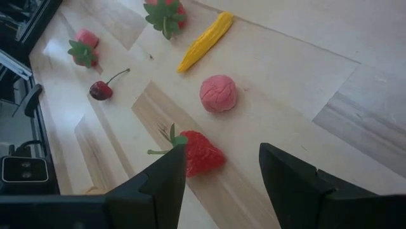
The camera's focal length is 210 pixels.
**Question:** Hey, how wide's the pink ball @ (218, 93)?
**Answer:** Approx. 3 cm.

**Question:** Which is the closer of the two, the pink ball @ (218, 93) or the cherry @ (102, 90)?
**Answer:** The pink ball.

